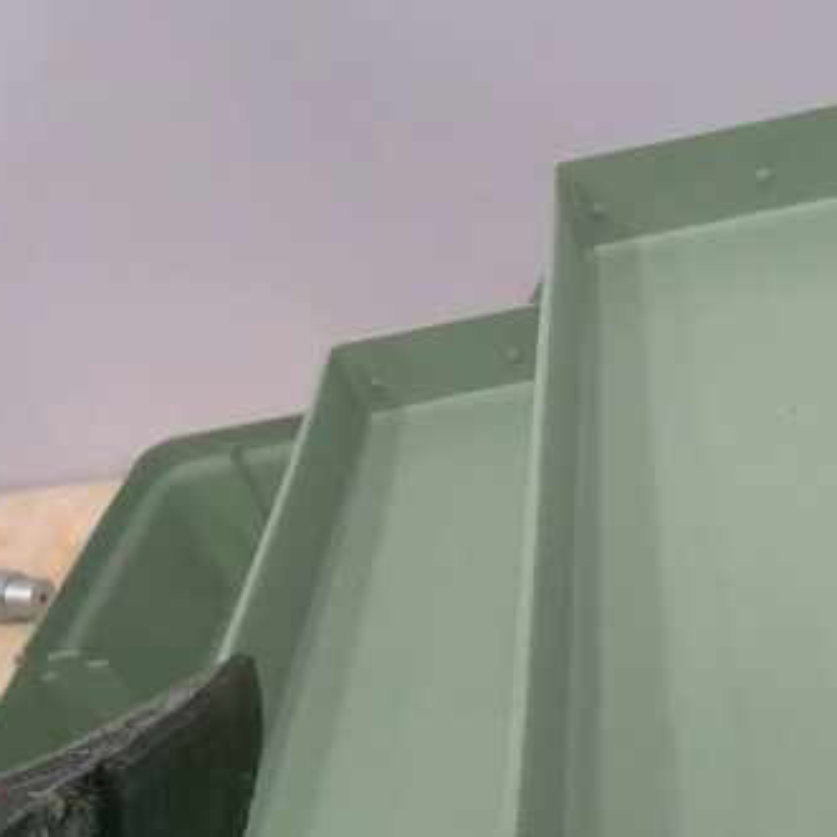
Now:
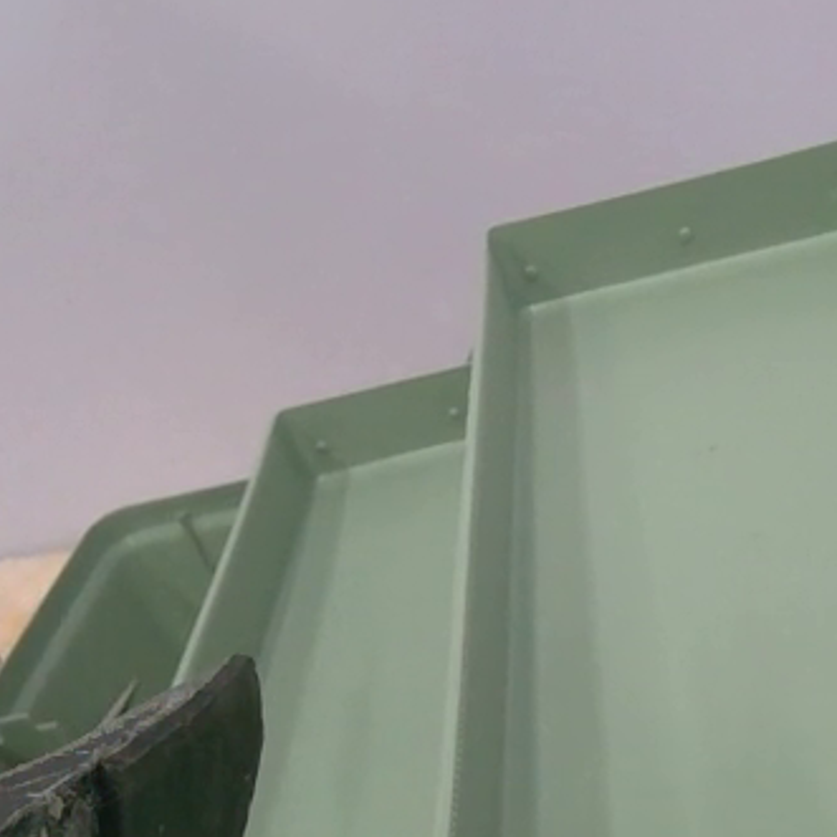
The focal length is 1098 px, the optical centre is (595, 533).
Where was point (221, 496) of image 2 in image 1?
[273, 430]
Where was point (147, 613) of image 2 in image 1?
[200, 548]
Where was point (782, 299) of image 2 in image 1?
out of view
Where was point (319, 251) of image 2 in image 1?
[378, 181]
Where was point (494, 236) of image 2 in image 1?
[562, 172]
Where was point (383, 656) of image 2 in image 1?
[437, 608]
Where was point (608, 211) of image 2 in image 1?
[683, 150]
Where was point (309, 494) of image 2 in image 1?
[363, 433]
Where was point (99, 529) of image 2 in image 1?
[148, 460]
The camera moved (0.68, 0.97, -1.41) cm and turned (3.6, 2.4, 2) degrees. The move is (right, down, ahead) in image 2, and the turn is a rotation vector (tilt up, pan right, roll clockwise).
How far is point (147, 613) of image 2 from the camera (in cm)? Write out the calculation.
Same point in image 1: (200, 548)
Lens distortion: small
Without the rotation = (200, 548) rotated by (-3.6, -2.4, -2) degrees = (148, 633)
Shift in y = 633 - 613 = 20 px
Pixels from centre = 633 - 533 = 100 px
Depth = (focal length · move down - pixels from centre · move ahead) / shift = (1098 · 0.97 - 100 · (-1.41)) / 20 = (1065.06 - (-141)) / 20 = 1206.06 / 20 = 60.3 cm
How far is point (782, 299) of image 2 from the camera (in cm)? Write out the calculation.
Same point in image 1: out of view, so can't triangulate
Depth by eye ≈ 44.2 cm
